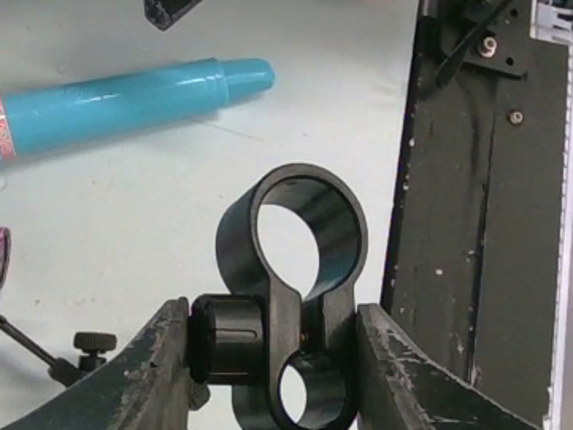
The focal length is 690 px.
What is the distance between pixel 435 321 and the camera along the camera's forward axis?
0.45 metres

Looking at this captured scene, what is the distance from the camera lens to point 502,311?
18.07 inches

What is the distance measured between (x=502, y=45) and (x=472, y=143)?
7.9 cm

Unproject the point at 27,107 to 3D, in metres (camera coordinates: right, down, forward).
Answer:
(-0.147, -0.061, 0.387)

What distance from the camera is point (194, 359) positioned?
12.1 cm

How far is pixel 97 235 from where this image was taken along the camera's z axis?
1.362 ft

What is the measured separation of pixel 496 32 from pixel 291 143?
177 millimetres

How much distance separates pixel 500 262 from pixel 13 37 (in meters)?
0.35

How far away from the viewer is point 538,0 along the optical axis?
524 mm

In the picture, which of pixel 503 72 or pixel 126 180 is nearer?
pixel 126 180

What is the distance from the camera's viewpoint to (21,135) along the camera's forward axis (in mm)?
387

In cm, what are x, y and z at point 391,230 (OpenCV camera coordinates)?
(7.1, 1.1, 46.4)

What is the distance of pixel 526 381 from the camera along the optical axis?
1.479ft

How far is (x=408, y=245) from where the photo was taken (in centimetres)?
45.8

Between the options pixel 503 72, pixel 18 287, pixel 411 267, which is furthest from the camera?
pixel 503 72

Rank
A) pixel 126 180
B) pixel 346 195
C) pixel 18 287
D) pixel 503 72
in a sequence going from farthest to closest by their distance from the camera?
pixel 503 72, pixel 126 180, pixel 18 287, pixel 346 195

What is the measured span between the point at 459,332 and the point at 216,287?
16.4 cm

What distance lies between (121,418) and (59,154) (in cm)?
36.4

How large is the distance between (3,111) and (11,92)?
0.05 meters

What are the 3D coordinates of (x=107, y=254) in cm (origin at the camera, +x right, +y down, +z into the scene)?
(-10.9, 2.4, 41.4)

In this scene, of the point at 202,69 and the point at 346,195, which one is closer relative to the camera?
the point at 346,195

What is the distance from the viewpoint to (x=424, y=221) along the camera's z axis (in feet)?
1.52

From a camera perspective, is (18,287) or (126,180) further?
(126,180)
